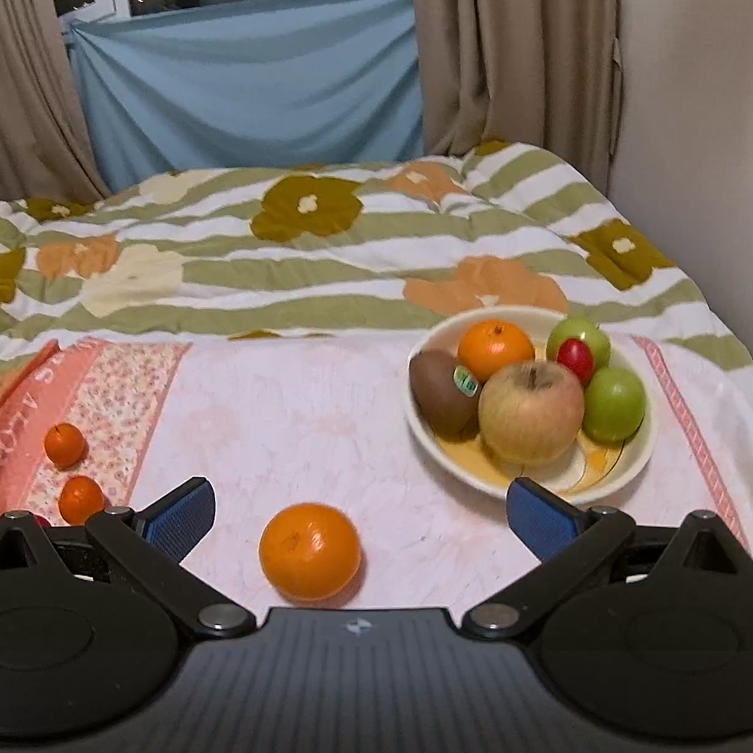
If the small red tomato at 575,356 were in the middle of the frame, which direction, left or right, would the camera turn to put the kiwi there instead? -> left
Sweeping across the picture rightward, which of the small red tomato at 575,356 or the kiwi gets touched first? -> the kiwi
